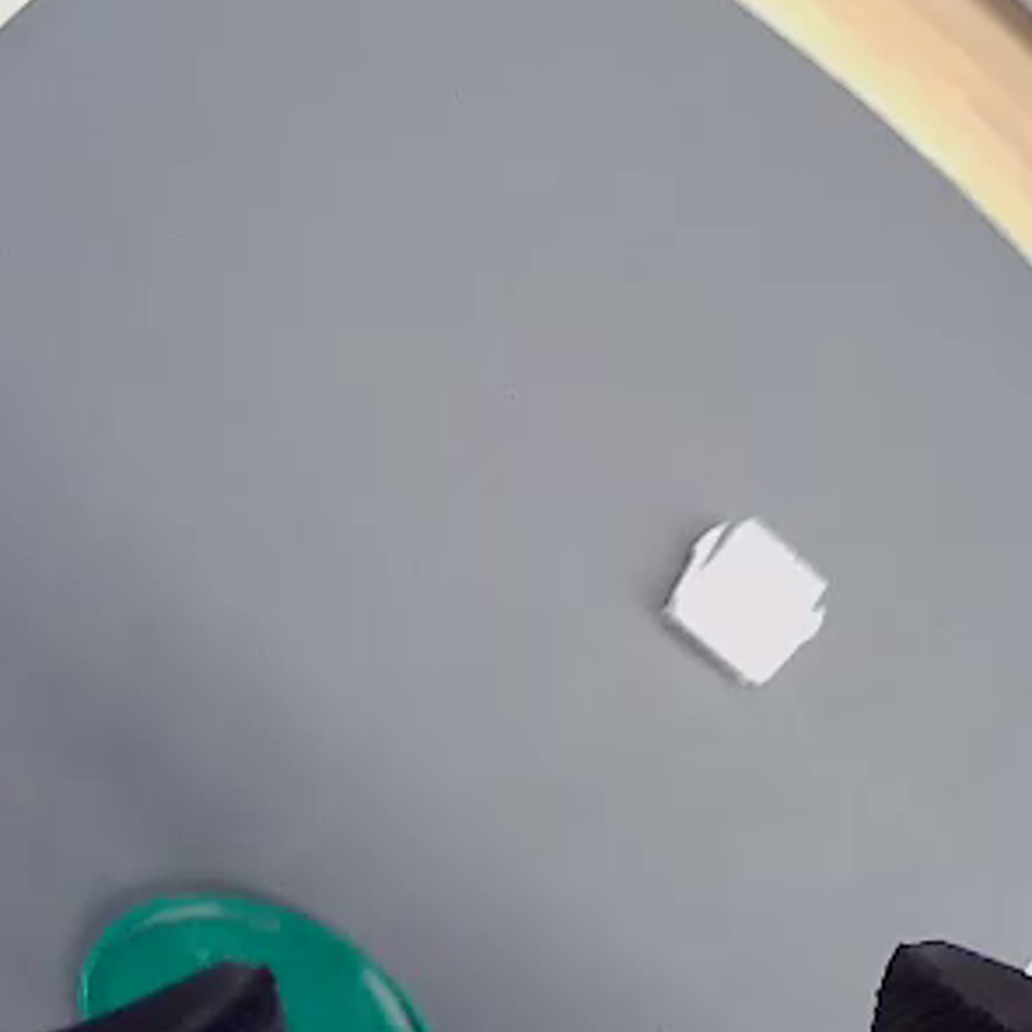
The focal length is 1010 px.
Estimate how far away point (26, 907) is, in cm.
16.4
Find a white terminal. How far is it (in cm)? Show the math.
Location: (743, 599)
Endpoints: (691, 546), (795, 650)
Apparent size = √((795 - 691)² + (650 - 546)²) = 147 px
Real size ≈ 3.0 cm
Distance = focal length · real size / apparent size = 1010 · 3.0 / 147 = 20.6 cm
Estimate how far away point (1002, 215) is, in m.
0.236
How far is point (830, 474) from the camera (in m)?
0.213
